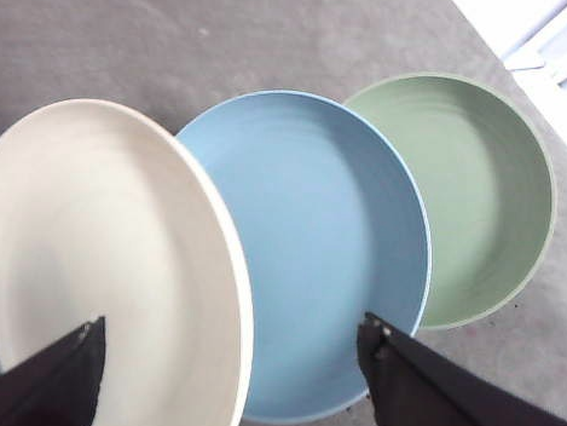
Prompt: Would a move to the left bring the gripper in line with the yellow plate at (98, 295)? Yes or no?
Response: yes

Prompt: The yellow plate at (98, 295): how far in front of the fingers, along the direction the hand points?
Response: 14.2 centimetres

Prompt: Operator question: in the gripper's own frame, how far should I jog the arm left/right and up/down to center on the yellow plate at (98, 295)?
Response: left by 7.1 centimetres, down by 6.6 centimetres

